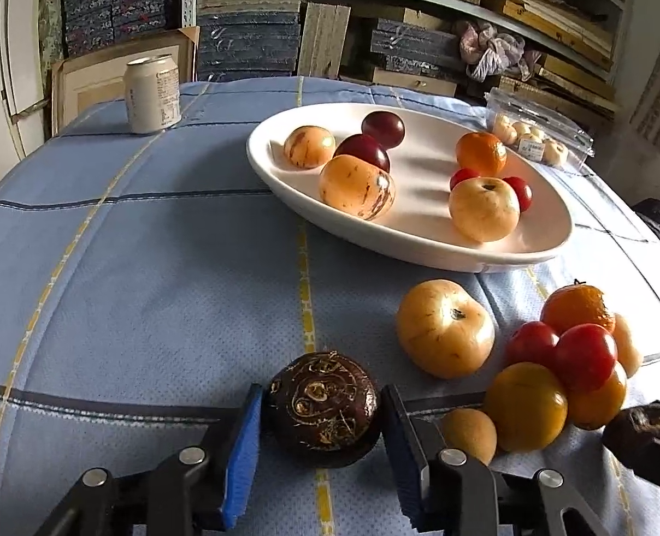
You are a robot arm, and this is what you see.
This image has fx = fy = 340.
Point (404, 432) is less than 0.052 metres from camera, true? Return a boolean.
False
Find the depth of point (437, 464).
Approximately 0.071 metres
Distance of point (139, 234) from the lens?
Approximately 0.192 metres
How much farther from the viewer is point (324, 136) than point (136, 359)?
Approximately 0.115 metres
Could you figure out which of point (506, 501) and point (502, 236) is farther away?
Point (502, 236)
